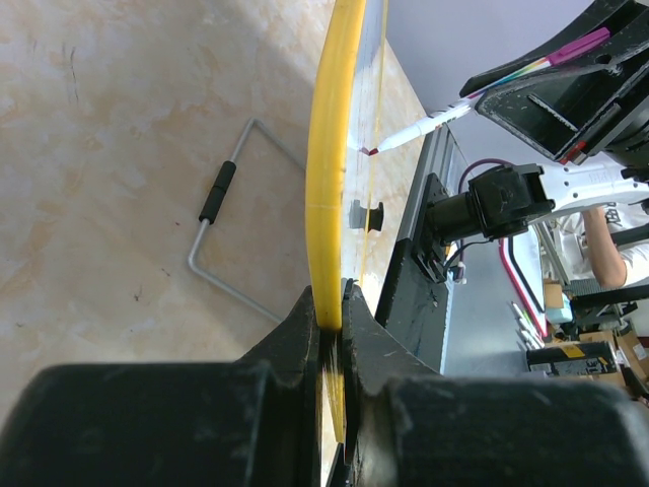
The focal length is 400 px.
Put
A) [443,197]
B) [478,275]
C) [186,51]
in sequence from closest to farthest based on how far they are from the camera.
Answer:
[186,51] < [443,197] < [478,275]

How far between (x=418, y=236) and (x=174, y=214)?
34.9cm

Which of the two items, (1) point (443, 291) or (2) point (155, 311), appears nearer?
(2) point (155, 311)

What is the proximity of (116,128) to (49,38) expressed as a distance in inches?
2.15

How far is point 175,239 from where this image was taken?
0.245 metres

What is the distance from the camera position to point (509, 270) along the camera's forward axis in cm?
88.4

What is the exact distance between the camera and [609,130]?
26.2 cm

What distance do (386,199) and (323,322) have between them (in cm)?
41.5

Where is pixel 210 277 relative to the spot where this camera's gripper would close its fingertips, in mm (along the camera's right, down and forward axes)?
(-78, 2, 108)

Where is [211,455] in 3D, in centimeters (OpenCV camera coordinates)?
(-0.9, 1.6, 2.9)

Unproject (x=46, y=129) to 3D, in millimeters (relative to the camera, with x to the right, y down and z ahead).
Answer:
(-145, -59, 201)

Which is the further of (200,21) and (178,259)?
(200,21)

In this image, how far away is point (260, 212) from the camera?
0.311m

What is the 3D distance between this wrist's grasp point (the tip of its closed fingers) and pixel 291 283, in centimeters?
17.4

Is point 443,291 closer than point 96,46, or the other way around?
point 96,46

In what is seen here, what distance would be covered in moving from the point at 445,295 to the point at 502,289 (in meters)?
0.322

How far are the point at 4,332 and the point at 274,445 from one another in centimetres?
18.2

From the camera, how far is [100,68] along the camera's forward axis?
23.3 cm

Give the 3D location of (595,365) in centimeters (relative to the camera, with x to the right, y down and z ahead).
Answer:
(47.3, 21.6, 69.7)

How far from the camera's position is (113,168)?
0.734ft

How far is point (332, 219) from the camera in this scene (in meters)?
0.081

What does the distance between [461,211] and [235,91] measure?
32.9 cm

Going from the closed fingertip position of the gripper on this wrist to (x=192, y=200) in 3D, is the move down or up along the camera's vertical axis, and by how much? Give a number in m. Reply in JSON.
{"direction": "up", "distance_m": 0.048}

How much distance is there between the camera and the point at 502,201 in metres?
0.488

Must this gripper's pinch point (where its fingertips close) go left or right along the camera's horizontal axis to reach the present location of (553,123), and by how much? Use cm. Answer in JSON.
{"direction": "right", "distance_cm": 15.0}

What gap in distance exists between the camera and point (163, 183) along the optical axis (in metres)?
0.248

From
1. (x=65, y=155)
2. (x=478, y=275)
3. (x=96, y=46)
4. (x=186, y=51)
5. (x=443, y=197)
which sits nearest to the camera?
(x=65, y=155)
